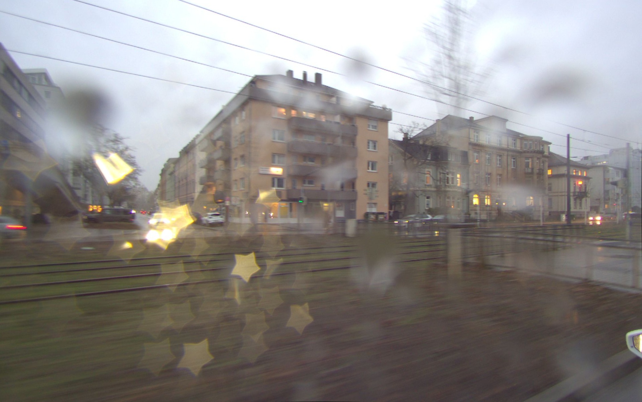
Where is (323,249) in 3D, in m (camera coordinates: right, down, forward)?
(0.01, 1.72, 12.70)

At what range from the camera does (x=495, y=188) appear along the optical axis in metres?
63.0

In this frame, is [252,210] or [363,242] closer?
[363,242]

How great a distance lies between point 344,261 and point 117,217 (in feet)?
114

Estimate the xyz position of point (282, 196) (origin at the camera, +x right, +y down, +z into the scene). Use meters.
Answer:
(-5.00, -0.82, 39.83)

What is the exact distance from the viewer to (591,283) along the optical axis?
628cm

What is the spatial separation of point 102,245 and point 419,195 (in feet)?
151

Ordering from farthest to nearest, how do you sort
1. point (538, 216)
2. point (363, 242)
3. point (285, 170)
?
point (285, 170)
point (538, 216)
point (363, 242)

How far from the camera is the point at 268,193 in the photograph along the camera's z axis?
3875 cm

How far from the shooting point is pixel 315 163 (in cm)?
4238

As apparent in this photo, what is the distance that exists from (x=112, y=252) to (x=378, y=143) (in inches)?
1535

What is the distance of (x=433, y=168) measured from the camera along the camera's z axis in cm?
5421

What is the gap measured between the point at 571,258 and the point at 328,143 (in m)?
36.1

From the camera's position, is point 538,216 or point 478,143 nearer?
point 538,216

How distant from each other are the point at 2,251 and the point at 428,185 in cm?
5072

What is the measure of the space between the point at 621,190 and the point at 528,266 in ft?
39.9

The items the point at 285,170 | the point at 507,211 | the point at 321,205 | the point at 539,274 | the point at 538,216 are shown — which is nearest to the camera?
the point at 539,274

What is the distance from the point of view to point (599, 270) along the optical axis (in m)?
6.14

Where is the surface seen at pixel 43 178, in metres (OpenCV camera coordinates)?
(-26.88, -2.30, 31.64)

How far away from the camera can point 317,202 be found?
4271cm

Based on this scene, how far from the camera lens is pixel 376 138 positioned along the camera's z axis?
4588 centimetres

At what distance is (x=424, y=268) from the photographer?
28.0ft

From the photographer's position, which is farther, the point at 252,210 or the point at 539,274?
the point at 252,210
